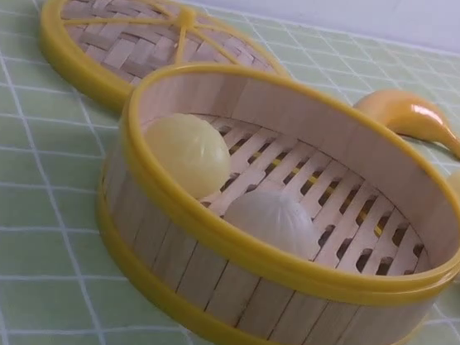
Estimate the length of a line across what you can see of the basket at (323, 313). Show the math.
Physical size ≈ 18.9 cm
Edges: (118, 143), (434, 301)
Size in pixels = √((434 − 118)² + (301 − 143)²) = 353 px
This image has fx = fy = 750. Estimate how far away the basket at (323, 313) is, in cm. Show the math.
Distance = focal length × physical size / size in pixels = 750 × 18.9 / 353 = 40.2 cm
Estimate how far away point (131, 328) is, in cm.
38.0
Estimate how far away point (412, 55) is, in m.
0.94
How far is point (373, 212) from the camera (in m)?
0.52
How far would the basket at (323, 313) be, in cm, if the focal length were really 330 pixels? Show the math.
Distance = focal length × physical size / size in pixels = 330 × 18.9 / 353 = 17.7 cm
